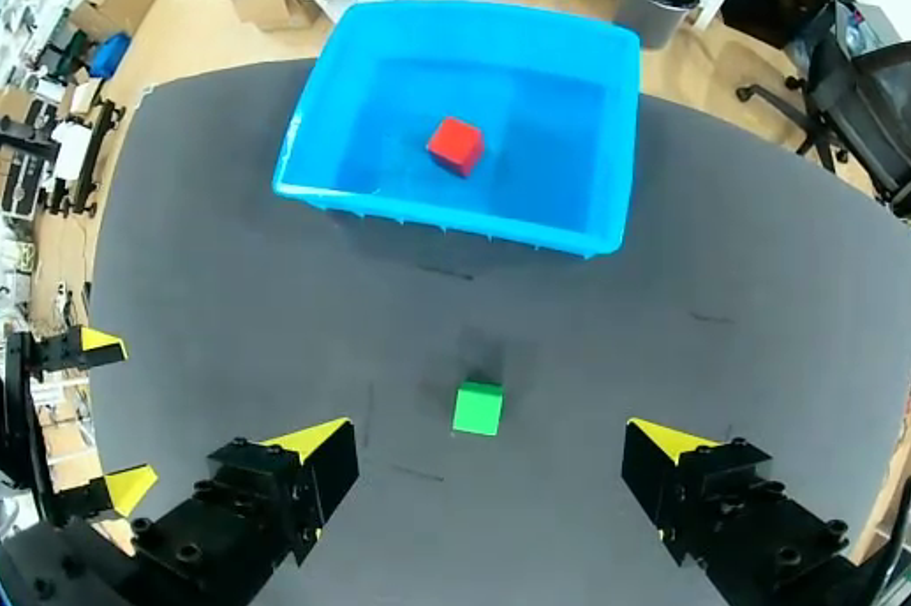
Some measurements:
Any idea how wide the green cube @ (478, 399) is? Somewhere near 2.9 cm.
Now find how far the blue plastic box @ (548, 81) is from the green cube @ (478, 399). I'd say 25.1 cm.
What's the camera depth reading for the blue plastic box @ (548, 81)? 27.0 cm.
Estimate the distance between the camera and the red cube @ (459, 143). It's about 23.9 cm away.
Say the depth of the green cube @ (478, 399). 23.7 cm.
